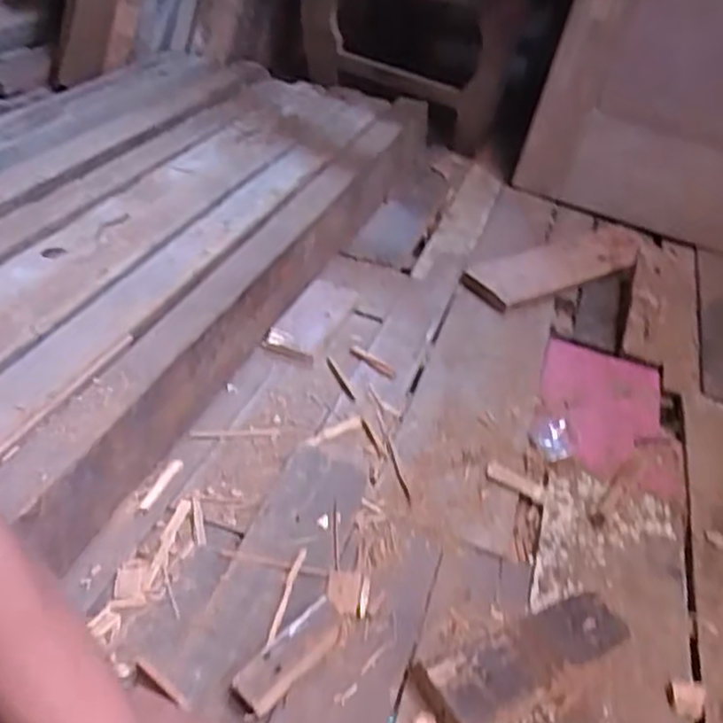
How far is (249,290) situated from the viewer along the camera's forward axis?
97.3 centimetres

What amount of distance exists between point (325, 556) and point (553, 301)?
685 mm

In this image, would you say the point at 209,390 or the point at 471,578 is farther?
the point at 209,390

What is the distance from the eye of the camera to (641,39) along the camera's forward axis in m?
1.382

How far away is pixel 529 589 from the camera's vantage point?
0.786 metres

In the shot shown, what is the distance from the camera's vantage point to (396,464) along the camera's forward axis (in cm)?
90.6

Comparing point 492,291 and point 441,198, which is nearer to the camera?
point 492,291

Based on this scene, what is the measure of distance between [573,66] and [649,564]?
41.97 inches

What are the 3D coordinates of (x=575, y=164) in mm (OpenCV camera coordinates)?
(470, -433, 1536)

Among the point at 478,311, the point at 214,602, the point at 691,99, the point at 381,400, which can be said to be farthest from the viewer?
the point at 691,99

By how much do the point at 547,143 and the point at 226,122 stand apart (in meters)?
0.699

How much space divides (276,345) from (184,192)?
0.318 meters

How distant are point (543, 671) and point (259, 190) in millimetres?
844

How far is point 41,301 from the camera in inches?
34.39

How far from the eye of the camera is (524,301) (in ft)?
4.077

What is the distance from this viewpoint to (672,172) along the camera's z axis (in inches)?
57.92

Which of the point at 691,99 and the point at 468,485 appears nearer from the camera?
the point at 468,485

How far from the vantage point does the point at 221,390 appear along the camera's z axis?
97.4cm

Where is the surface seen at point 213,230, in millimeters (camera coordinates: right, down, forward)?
(-224, -198, 1063)

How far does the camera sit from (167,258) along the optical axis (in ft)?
3.273

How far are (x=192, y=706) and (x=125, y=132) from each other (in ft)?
3.526

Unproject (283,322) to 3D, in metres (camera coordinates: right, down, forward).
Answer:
(-0.122, -0.061, 1.087)

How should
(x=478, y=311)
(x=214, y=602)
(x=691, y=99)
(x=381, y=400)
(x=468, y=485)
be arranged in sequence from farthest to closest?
1. (x=691, y=99)
2. (x=478, y=311)
3. (x=381, y=400)
4. (x=468, y=485)
5. (x=214, y=602)
